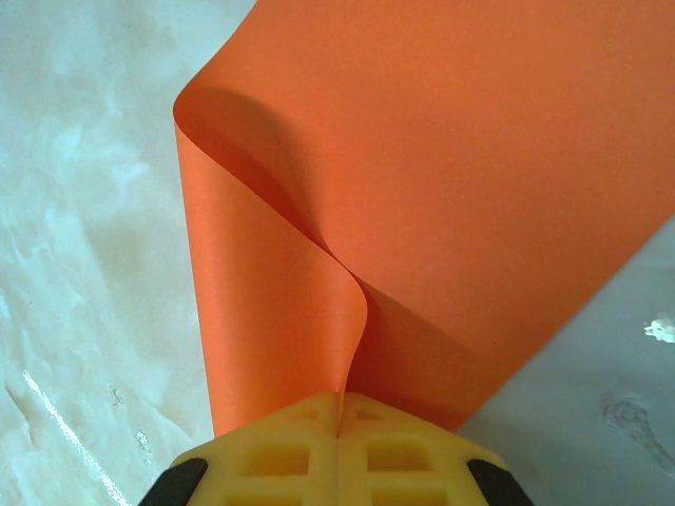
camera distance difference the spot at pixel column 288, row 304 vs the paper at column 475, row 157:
0.02 metres
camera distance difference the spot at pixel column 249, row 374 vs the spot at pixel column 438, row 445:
0.04 metres
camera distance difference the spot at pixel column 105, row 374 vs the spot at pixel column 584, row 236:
0.06 metres
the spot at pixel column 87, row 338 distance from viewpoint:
0.13 metres
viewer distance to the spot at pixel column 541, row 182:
0.07 metres
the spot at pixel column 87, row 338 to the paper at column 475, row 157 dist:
0.13 metres
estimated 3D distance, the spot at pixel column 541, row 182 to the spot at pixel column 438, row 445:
0.05 metres
